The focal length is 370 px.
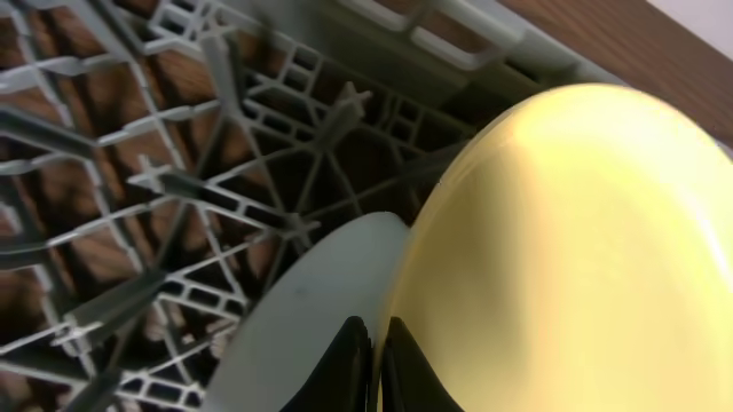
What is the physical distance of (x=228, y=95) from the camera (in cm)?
18.0

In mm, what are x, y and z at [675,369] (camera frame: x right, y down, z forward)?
(121, 64, 146)

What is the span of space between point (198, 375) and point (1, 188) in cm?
13.0

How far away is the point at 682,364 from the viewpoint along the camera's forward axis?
146 millimetres

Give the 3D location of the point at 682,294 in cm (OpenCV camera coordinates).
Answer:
(12.9, 3.6, 15.2)

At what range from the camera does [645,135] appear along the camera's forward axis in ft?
0.491

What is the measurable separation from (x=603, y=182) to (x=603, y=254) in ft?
0.094

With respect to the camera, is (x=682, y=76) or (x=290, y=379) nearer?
(x=290, y=379)

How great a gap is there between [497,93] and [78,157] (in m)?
0.211

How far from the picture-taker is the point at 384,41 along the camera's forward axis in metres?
0.185

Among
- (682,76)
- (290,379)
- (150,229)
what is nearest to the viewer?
(290,379)

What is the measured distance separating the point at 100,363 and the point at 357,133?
180 mm

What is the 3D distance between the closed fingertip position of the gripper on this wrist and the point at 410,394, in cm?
3.7

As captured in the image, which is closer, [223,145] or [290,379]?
[290,379]

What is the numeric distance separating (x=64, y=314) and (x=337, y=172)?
0.151 metres

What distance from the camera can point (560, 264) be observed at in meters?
0.138

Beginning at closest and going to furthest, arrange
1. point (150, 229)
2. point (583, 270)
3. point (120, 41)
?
point (583, 270) < point (120, 41) < point (150, 229)

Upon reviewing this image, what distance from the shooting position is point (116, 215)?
0.613 ft

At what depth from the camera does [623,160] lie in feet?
0.495

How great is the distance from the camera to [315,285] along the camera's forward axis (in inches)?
4.76

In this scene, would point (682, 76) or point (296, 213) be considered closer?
point (296, 213)

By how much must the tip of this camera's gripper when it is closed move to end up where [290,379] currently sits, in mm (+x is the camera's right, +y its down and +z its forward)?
(-23, 18, 16)

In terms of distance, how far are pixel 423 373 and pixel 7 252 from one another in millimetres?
184

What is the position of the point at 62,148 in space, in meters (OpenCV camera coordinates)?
(-0.133, -0.025, 0.159)

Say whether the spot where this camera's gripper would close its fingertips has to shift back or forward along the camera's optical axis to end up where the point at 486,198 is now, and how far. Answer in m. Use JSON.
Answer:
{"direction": "forward", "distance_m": 0.036}

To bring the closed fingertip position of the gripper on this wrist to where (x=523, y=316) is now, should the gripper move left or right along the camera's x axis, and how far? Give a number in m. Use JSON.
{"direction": "right", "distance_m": 0.055}

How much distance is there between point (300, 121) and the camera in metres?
0.216
